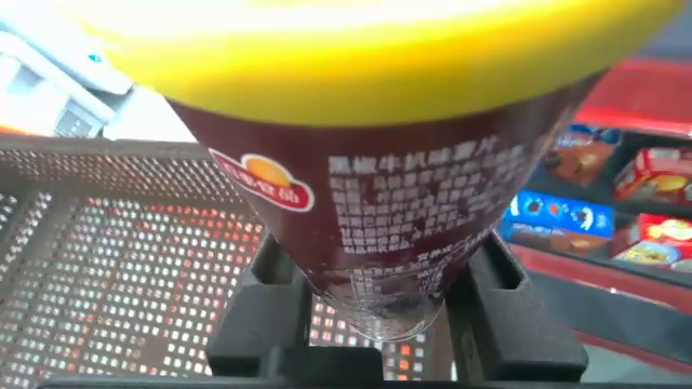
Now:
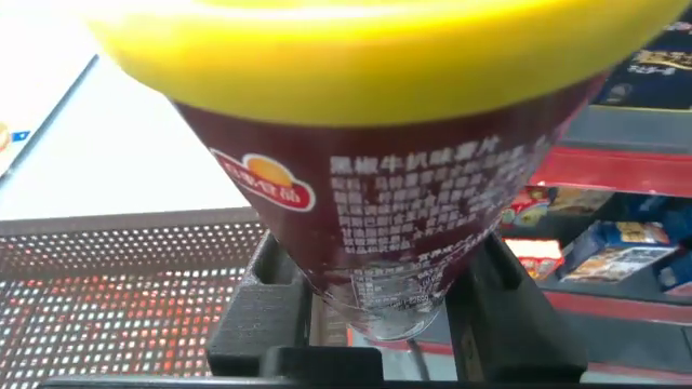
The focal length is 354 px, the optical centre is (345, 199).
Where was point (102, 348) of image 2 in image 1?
[192, 284]
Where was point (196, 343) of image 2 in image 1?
hidden
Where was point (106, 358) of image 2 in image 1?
[195, 295]
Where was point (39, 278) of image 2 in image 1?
[137, 197]
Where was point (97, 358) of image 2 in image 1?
[187, 293]
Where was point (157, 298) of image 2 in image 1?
[249, 239]
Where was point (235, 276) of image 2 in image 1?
hidden
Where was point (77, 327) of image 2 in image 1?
[169, 256]
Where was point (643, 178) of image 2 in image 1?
out of view
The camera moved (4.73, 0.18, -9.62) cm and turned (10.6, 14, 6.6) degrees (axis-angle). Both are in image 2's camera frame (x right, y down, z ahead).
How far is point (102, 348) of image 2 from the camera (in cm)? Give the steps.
Same point in image 1: (192, 284)
Lens distortion: small
Corrected for the turn = (192, 284) rotated by (-10.6, -14, -6.6) degrees = (75, 405)
Parallax in y = 405 − 348 = 57 px
Pixels from centre = 405 − 199 = 206 px
Depth = (focal length × move down − pixels from centre × move ahead) ÷ parallax = (354 × 0.18 − 206 × (-9.62)) ÷ 57 = (63.72 − (-1981.72)) ÷ 57 = 2045.44 ÷ 57 = 35.9 cm
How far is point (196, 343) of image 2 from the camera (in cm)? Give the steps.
Same point in image 1: hidden, so can't triangulate
Depth ≈ 36.8 cm
